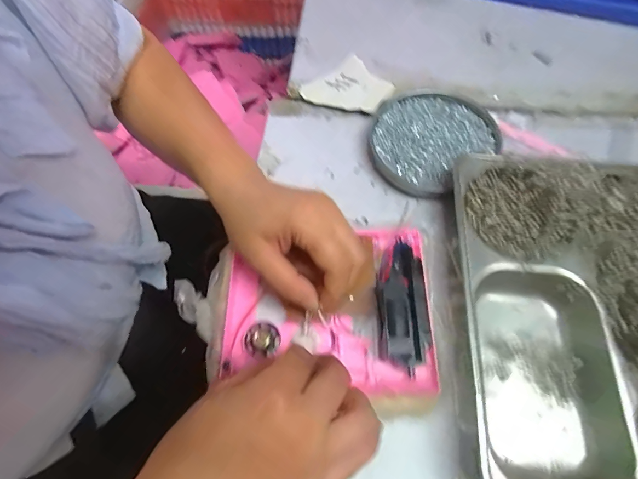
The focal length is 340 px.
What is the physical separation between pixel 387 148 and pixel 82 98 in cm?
28.6

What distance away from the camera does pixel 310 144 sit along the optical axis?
0.406 m

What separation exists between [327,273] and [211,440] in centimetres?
11.5

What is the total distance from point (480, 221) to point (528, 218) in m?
0.039

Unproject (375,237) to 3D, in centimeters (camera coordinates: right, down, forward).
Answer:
(5.0, -0.2, 30.2)

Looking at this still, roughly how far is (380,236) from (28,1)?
11.20 inches

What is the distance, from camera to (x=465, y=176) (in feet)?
1.071

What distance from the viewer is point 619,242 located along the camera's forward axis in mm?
277

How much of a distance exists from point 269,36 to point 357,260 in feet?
4.057

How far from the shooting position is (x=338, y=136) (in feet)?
1.320

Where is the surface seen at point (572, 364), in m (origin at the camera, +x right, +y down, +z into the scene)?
(0.205, 0.100, 0.276)

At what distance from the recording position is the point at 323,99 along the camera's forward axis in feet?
1.386

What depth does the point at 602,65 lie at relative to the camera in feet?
1.327

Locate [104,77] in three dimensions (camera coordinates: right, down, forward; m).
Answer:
(-0.173, -0.131, 0.274)

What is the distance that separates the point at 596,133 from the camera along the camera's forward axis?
0.406 meters

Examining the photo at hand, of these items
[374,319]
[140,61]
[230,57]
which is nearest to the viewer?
[374,319]

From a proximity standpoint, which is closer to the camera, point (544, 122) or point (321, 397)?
point (321, 397)

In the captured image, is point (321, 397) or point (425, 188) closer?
point (321, 397)

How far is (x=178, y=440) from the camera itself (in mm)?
173

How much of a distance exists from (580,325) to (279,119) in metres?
0.370

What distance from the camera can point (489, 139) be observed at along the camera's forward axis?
37.4cm

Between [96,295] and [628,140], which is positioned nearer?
[96,295]

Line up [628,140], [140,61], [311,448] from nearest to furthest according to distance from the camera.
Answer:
[311,448] < [140,61] < [628,140]
